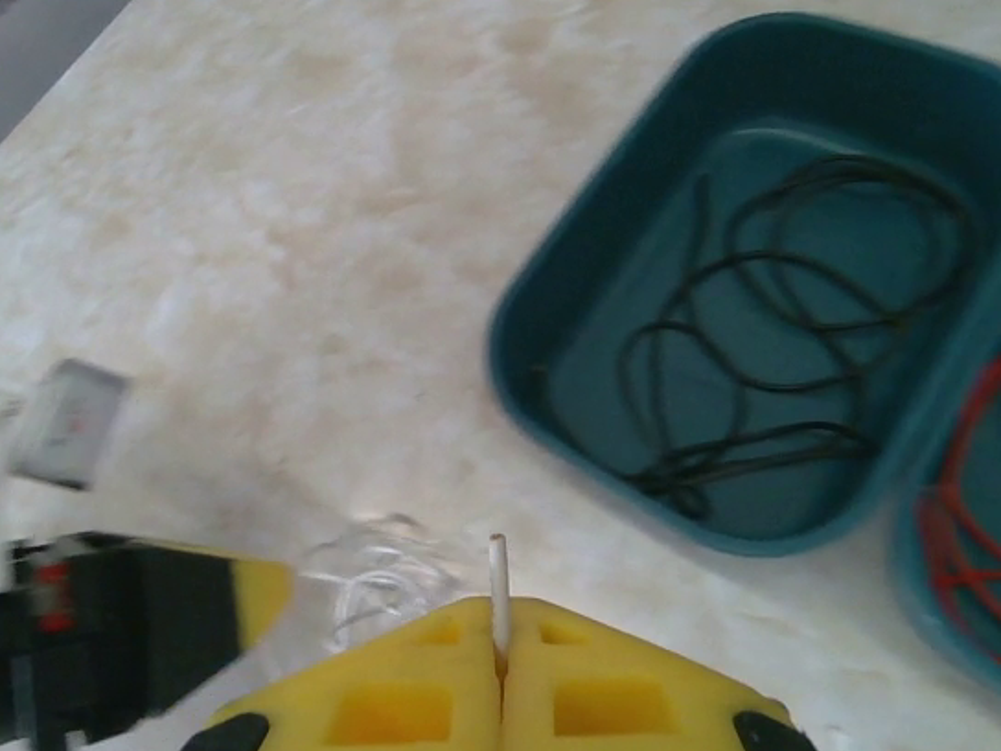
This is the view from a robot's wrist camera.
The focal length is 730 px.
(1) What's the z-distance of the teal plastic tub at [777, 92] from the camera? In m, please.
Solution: 0.372 metres
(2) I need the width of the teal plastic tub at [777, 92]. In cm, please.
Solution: 17.2 centimetres
